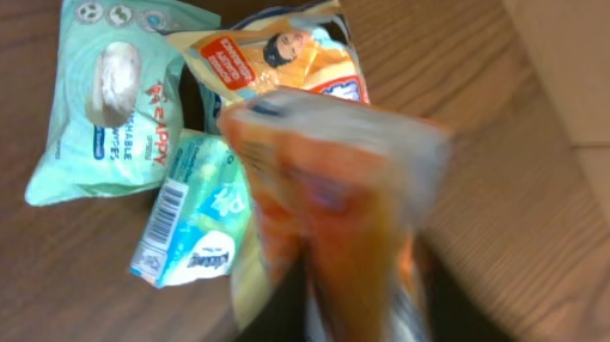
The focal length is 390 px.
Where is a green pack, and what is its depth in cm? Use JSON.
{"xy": [102, 162], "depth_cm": 18.3}
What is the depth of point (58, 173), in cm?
17.7
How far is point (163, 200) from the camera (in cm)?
18.9
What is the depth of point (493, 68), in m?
0.347
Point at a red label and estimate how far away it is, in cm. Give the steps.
Location: (221, 53)
Edge pixels: (212, 42), (247, 85)
Apparent span = sqrt((247 - 212)**2 + (85 - 42)**2) = 55 px
Physical span ~ 2.7 cm
Depth = focal length * physical span / apparent span = 390 * 2.7 / 55 = 19.1 cm
